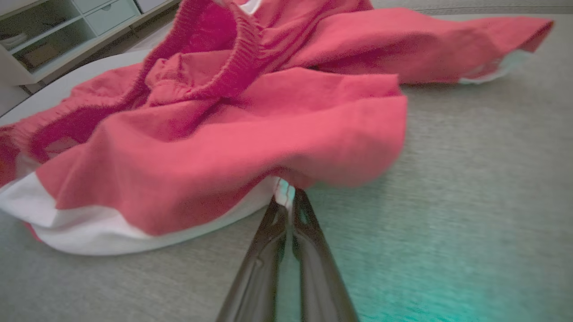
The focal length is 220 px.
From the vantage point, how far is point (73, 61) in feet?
4.780

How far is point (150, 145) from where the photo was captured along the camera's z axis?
0.332ft

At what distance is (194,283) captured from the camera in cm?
9.7

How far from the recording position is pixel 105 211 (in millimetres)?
114

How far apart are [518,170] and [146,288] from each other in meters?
0.177

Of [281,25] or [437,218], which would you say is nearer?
[437,218]

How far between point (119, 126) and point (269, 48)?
9.7cm

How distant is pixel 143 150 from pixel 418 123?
0.140 meters

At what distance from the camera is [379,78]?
10.8cm

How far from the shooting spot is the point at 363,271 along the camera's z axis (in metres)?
0.085

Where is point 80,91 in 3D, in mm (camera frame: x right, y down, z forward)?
(-161, -69, 165)

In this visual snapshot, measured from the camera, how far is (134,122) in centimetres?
11.1

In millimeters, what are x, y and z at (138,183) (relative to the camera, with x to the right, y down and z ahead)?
(-65, 2, 96)

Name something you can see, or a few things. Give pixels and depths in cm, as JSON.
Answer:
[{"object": "white hem", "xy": [134, 232], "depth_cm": 10.6}]

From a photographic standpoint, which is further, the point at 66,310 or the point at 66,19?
the point at 66,19

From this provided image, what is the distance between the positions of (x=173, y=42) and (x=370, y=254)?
0.591 ft

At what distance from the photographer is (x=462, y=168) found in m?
0.100

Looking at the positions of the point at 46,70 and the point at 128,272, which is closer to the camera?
the point at 128,272
